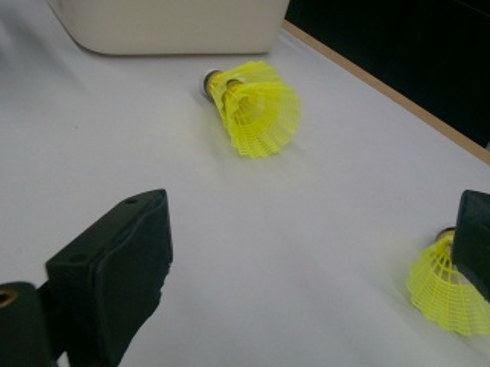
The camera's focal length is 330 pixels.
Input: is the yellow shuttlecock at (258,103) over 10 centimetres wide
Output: nope
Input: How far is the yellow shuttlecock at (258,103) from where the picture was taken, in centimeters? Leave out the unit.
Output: 29.4
